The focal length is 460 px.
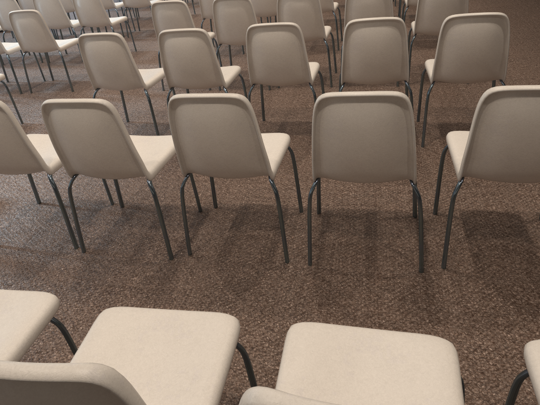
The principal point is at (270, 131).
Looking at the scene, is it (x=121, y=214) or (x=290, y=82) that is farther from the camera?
(x=290, y=82)

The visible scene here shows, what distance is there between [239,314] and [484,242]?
3.98ft

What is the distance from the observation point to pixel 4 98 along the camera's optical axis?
4996 millimetres

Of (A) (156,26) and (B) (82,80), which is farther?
(B) (82,80)

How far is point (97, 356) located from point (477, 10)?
22.0 feet

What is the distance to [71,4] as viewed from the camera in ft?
23.3

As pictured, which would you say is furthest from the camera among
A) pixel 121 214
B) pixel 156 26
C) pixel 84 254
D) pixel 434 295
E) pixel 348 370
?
pixel 156 26

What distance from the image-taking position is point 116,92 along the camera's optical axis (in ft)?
15.8

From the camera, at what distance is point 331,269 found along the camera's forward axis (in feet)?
7.08

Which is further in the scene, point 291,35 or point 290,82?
point 290,82

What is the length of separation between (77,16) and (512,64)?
5.00 meters

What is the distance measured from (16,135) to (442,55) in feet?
7.84

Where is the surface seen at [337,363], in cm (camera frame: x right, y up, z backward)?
(18, -60, -120)

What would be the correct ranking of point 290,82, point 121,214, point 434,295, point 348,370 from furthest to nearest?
point 290,82
point 121,214
point 434,295
point 348,370

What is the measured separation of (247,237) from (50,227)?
3.91 ft

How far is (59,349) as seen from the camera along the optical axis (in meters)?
1.89

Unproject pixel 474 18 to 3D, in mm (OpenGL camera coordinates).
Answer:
(1174, 644, -2648)

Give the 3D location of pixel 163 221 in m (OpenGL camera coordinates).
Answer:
(-0.52, -0.44, -2.25)

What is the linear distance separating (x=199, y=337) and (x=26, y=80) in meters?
5.16

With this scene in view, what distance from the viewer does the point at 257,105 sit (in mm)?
4094

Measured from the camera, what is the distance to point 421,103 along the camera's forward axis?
149 inches

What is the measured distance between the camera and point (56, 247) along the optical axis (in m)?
2.51

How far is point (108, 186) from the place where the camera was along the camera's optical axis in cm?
306
